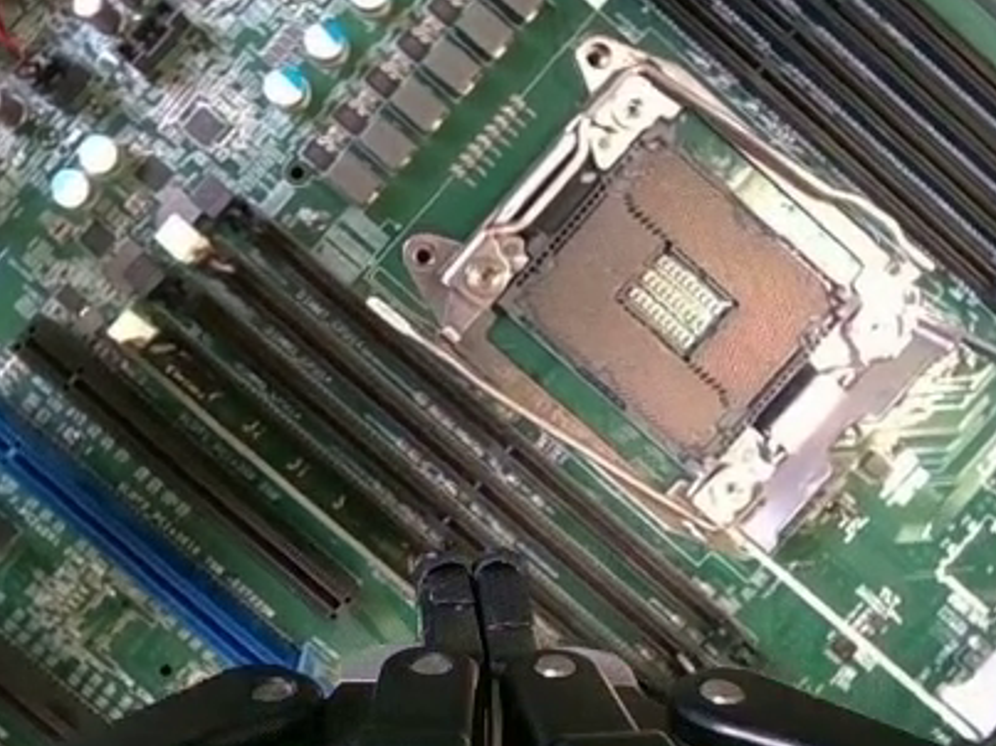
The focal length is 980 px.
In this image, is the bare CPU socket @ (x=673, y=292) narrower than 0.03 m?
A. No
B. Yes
A
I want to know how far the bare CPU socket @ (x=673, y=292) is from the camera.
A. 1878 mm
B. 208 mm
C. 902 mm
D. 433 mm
B
